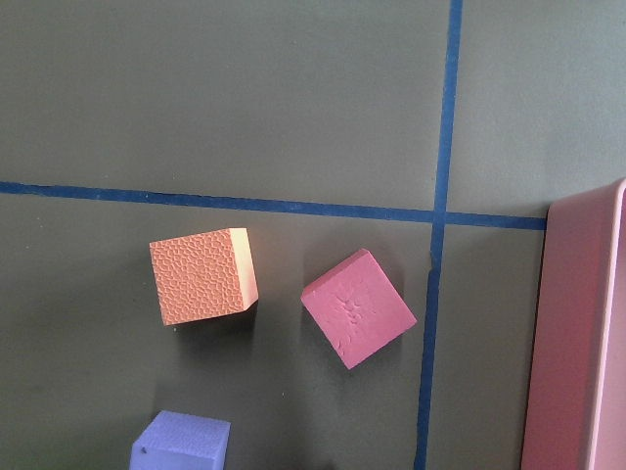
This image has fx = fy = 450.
The distance from the camera to the spot at 152,268 comes out to 15.0 inches.
The spot at 417,269 sits 14.8 inches from the camera.
The estimated depth of the spot at 505,311 from the camera is 14.8 inches.
In camera coordinates, the spot at 199,210 has a depth of 14.9 inches.
